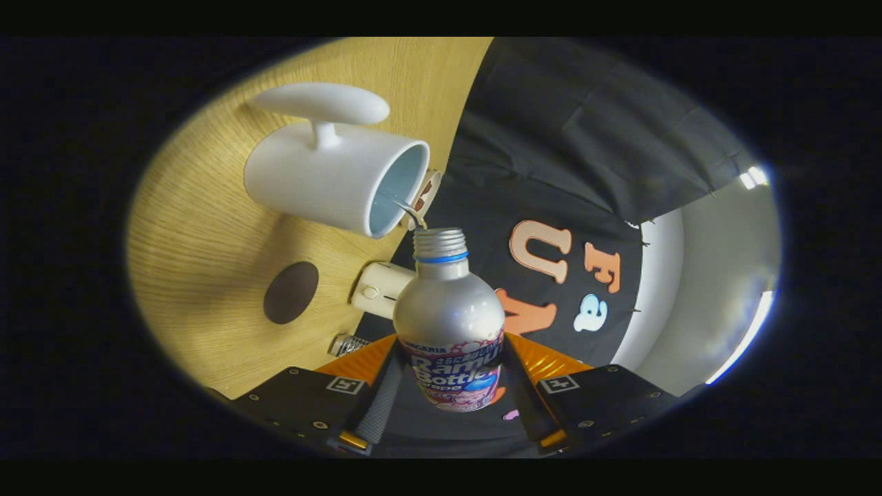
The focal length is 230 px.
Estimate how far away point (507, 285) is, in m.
0.769
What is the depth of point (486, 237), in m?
0.794
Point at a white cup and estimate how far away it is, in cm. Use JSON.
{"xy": [332, 171], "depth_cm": 7.9}
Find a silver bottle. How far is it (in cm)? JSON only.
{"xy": [448, 315], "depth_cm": 10.2}
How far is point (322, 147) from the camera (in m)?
0.075
